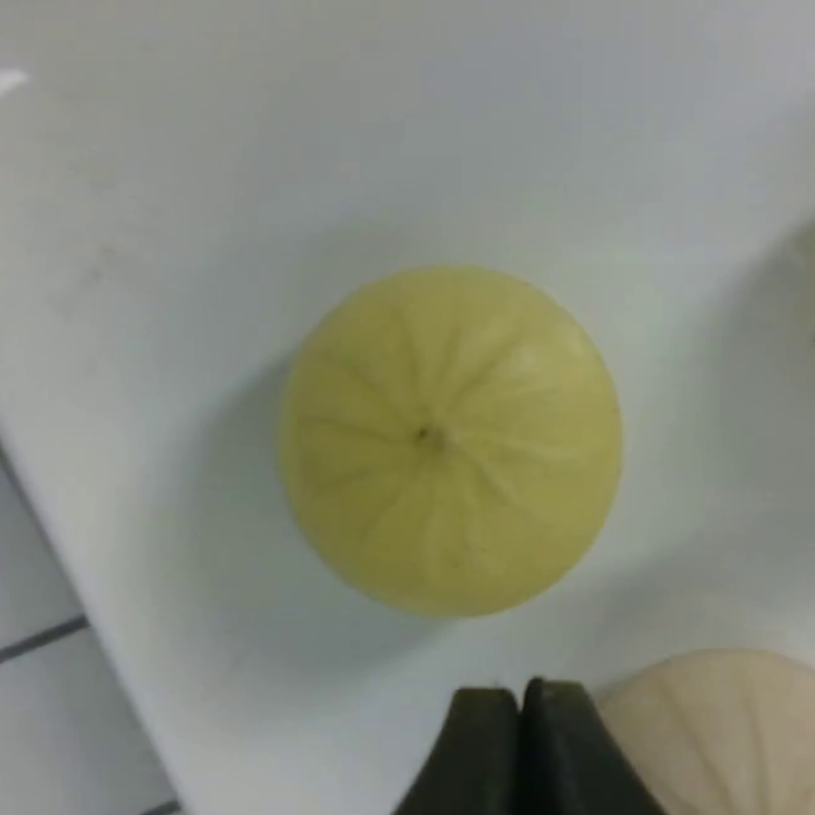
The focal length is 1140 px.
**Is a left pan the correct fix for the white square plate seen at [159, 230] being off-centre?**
Yes.

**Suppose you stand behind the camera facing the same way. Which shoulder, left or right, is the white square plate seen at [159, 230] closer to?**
Left.

